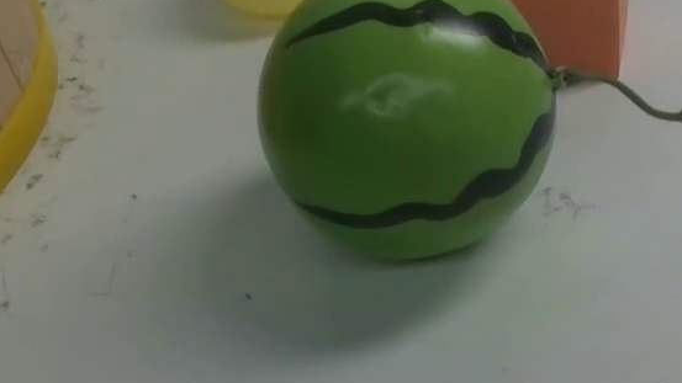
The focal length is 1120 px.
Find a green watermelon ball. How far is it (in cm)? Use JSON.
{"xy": [405, 78], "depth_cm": 25.5}
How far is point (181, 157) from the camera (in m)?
0.355
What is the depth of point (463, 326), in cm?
28.5
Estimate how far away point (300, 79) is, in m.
0.264
